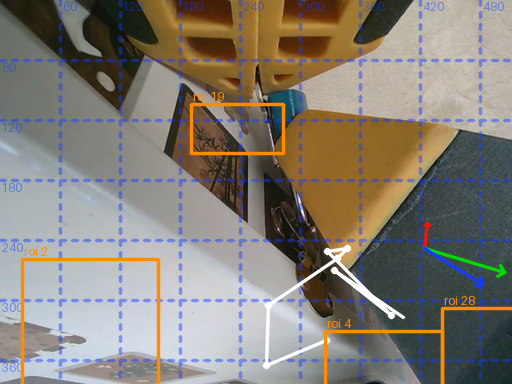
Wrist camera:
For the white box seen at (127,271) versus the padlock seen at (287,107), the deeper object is the padlock.
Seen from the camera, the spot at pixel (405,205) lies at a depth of 60 mm.
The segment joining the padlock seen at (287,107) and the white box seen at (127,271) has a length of 59 mm.
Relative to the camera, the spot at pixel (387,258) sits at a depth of 62 mm.
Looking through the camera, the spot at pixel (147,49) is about 66 mm away.
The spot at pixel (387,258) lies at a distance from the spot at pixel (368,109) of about 173 mm.
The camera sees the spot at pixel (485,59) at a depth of 214 mm.
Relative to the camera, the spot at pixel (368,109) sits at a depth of 212 mm.
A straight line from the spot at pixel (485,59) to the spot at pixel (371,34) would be 212 mm long.
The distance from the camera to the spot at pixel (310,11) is 61 mm.
